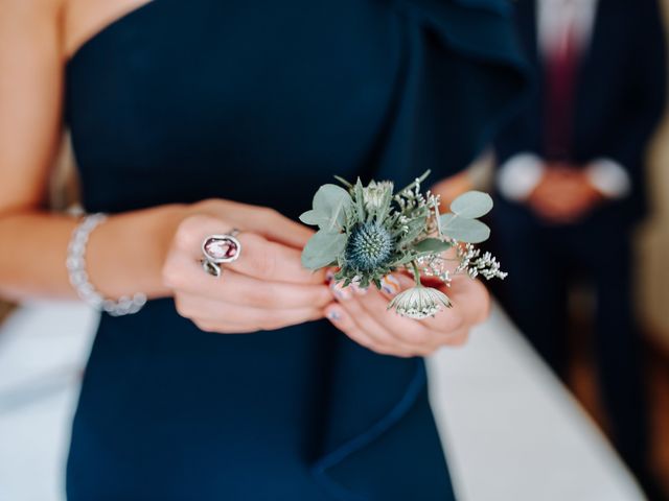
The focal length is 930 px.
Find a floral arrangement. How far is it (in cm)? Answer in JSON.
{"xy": [398, 238], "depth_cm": 53.3}
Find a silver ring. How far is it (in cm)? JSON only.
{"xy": [220, 252], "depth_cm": 59.4}
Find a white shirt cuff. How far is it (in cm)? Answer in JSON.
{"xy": [520, 176], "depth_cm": 164.1}
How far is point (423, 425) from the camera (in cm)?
76.7
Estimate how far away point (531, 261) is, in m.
1.727
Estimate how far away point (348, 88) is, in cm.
75.0
